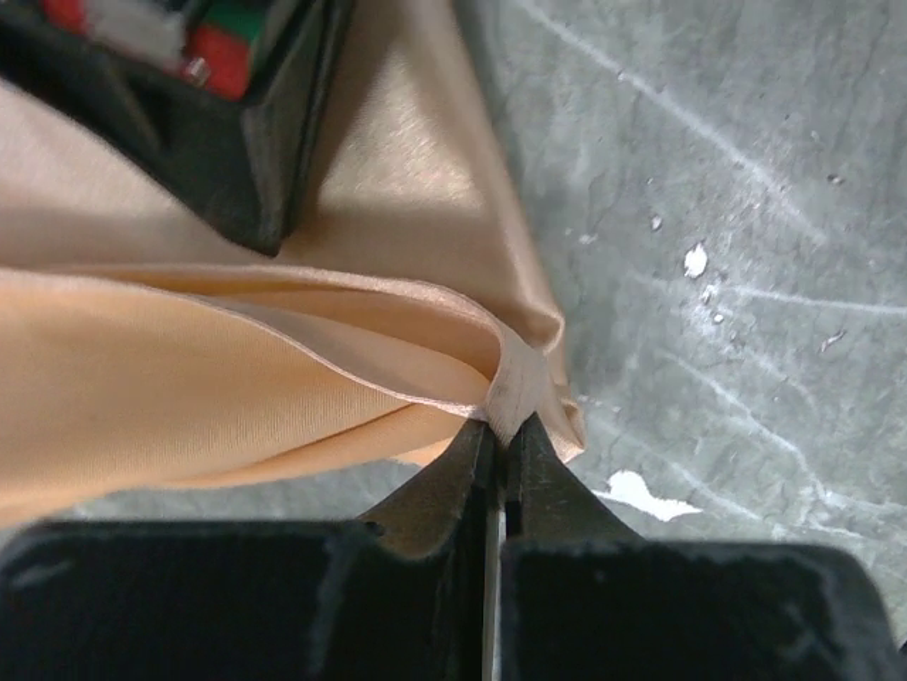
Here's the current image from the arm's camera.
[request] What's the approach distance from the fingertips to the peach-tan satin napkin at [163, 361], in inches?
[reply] 0.8 in
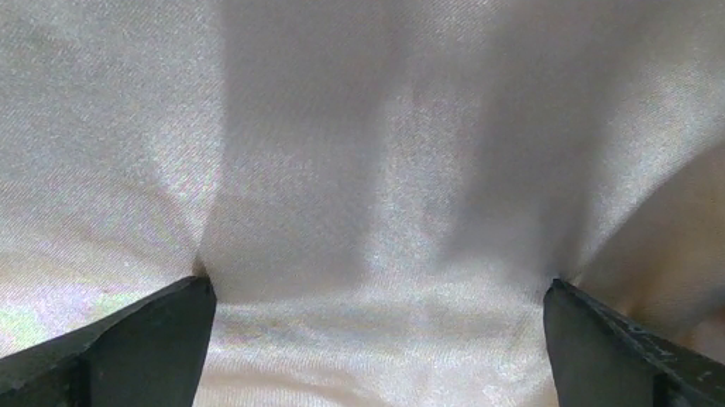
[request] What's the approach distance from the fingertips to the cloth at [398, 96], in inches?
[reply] 0.4 in
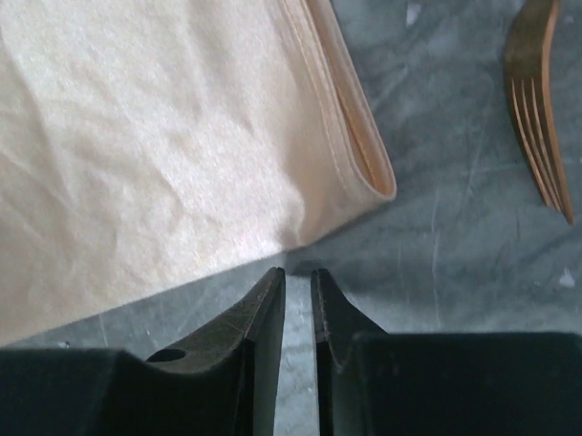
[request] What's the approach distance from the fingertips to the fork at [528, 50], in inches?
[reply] 0.7 in
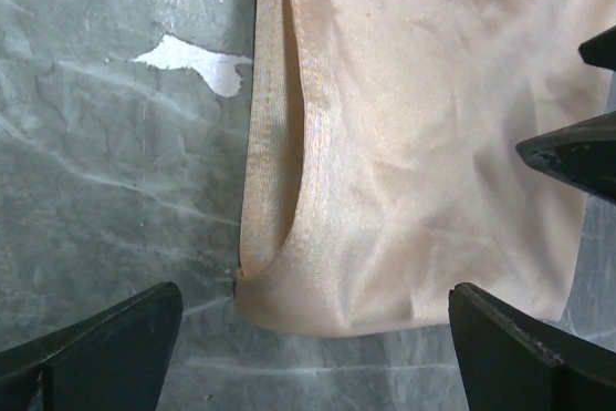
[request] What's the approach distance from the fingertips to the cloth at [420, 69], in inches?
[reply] 4.3 in
